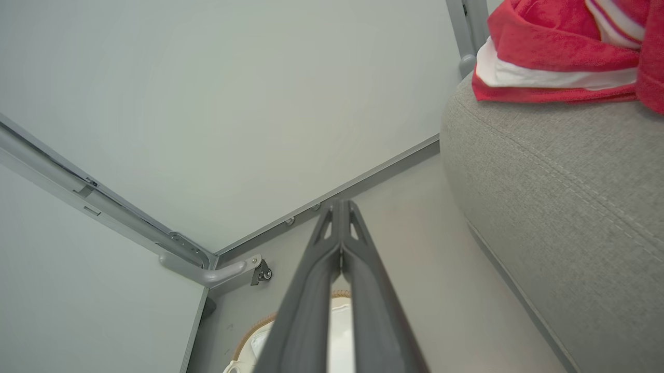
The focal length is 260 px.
Does the spot at pixel (144,164) appear deeper in the image than the spot at pixel (276,78)?
Yep.
Does the gap between the lens and the spot at pixel (535,184) exceed 50cm?
Nope.
is the spot at pixel (269,211) further away than 33cm from cam
Yep.
How far back from the lens is the spot at pixel (118,50)?
49.7cm.
Give the depth of the spot at pixel (108,100) relative to the camera.
55.5cm.
Is the spot at pixel (318,36) less than 110cm from the camera?
Yep.
